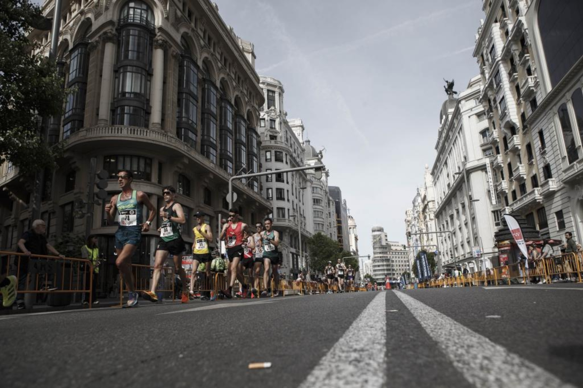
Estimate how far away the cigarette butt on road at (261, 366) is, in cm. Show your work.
Endpoints: (248, 366), (271, 365)
Real size ~ 8.3 cm
Size in pixels = sqrt((271 - 248)**2 + (366 - 365)**2) = 23 px
Focal length ~ 400 px
Depth = focal length * real size / size in pixels = 400 * 8.3 / 23 = 144.3 cm
